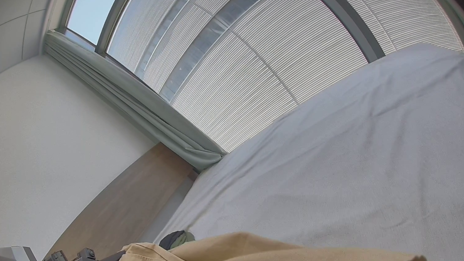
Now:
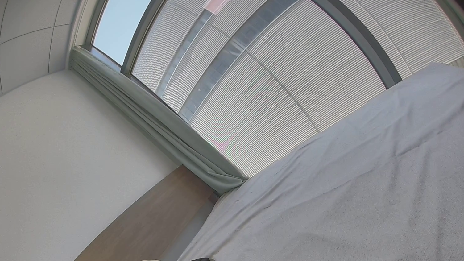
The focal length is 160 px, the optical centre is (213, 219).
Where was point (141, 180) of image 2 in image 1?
[117, 159]
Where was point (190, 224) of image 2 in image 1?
[170, 201]
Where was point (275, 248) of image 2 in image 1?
[247, 212]
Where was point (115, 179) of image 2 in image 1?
[91, 160]
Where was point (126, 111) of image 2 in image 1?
[100, 90]
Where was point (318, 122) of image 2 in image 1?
[298, 95]
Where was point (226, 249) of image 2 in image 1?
[201, 220]
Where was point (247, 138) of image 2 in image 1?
[225, 112]
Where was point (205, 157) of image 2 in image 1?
[183, 133]
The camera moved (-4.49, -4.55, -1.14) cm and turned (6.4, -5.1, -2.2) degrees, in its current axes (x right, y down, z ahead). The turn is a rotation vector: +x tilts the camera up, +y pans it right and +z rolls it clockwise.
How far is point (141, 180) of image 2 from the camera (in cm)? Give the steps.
Match in image 1: (117, 159)
Lens distortion: too large to triangulate
Estimated depth ≈ 118.7 cm
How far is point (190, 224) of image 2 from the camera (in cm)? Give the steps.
Match in image 1: (170, 201)
Lens distortion: small
With the camera's turn undone = (170, 201) rotated by (-6.4, 5.1, 2.2) degrees = (186, 218)
Shift in y = 218 − 224 = -6 px, too small to triangulate
Estimated depth ≈ 125.5 cm
